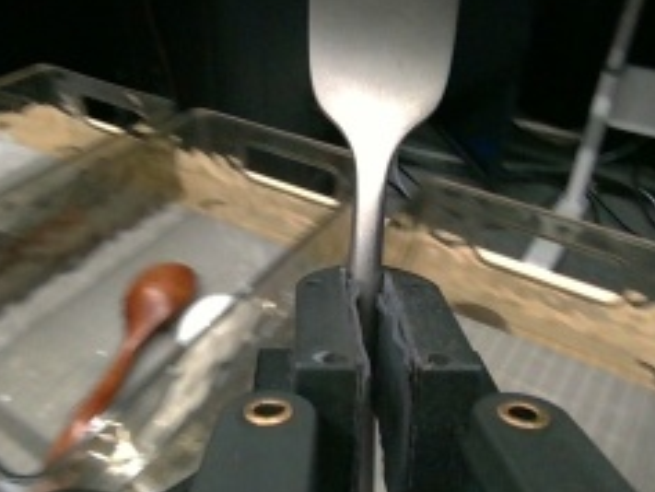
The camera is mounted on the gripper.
Please determine how far apart the spot at pixel (562, 288) and the spot at pixel (576, 145) are. Measure in centimetres. Just the number.
Answer: 172.6
Estimate the distance that separates the spot at pixel (192, 396) and the spot at pixel (570, 222). Measure in centimetres. Just the number.
Answer: 21.1
Between the spot at pixel (415, 385) and the spot at pixel (98, 255), what's the distance (centimetres)? Just the number.
Answer: 35.8
